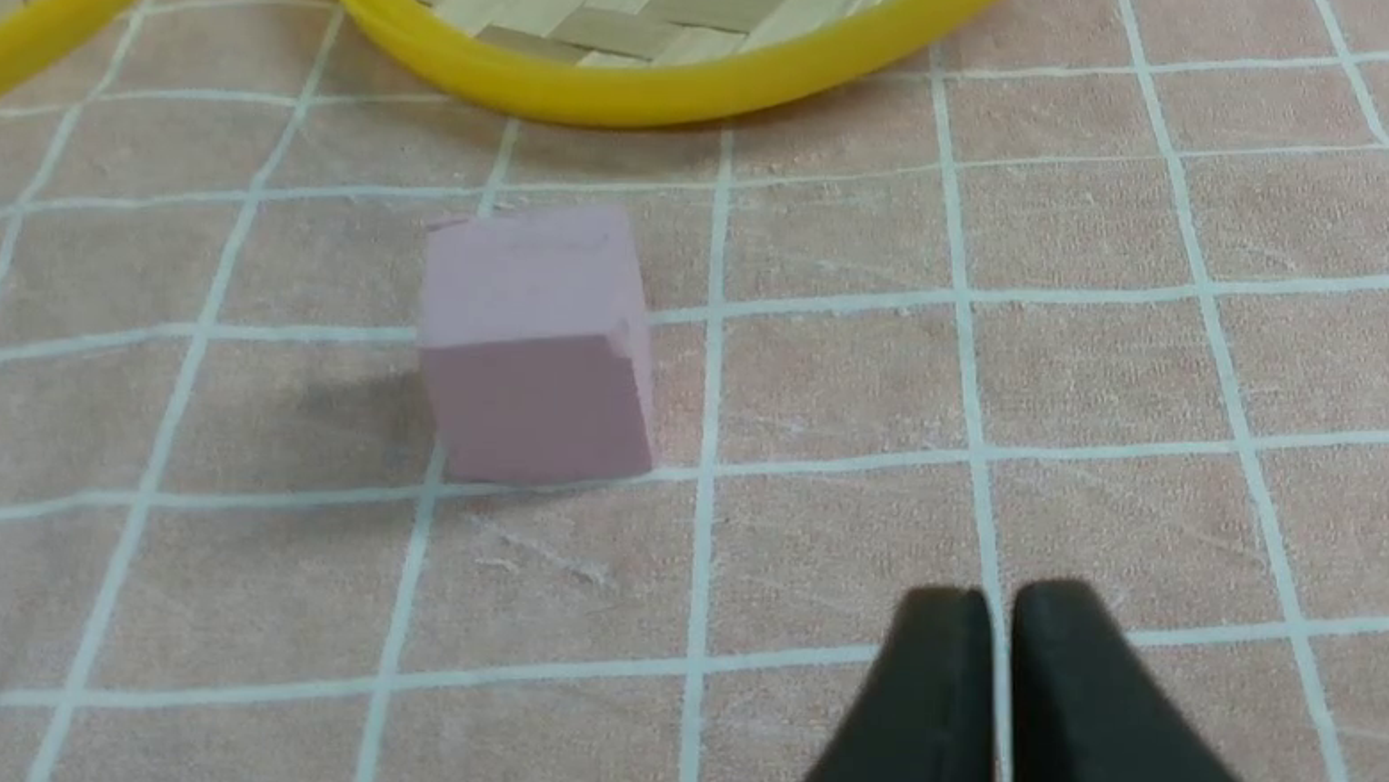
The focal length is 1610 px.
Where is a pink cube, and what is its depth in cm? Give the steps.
Pixel: (535, 323)
Edge pixels: (521, 213), (547, 481)
Span in the image = sqrt((547 - 521)^2 + (481 - 213)^2) = 269 px
True span ≈ 4.7 cm
Distance = focal length * true span / span in the image = 1610 * 4.7 / 269 = 28.1 cm
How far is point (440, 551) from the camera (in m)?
0.275
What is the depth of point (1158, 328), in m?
0.313
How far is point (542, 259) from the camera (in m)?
0.276
